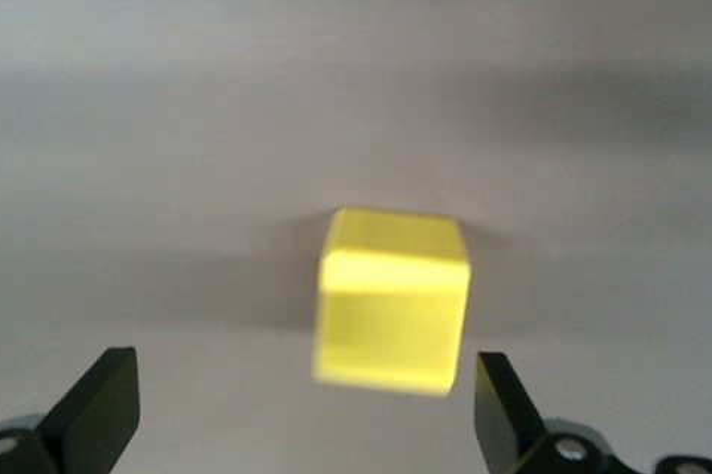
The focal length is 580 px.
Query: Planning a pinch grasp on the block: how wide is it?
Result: 5.2 cm
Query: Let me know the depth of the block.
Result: 20.1 cm
